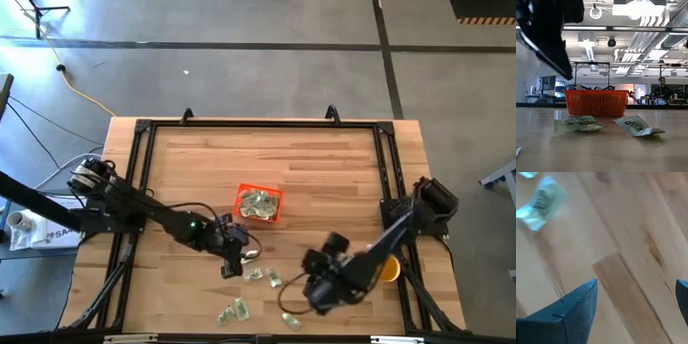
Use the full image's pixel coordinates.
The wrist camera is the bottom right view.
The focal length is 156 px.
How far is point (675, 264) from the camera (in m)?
0.213
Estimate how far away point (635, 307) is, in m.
0.198
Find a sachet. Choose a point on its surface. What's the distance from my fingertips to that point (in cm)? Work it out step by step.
Where the fingertips would meet: at (638, 285), depth: about 10.9 cm
Sachet: at (538, 203), depth: about 18.1 cm
Forward = object depth - fingertip depth = 18.1 - 10.9 = 7.2 cm
Right of the fingertips: about -11.1 cm
Down from the fingertips: about -8.4 cm
Distance = sqrt(forward^2 + right^2 + down^2) = sqrt(7.2^2 + (-11.1)^2 + (-8.4)^2) = 15.7 cm
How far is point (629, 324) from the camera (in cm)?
19.5
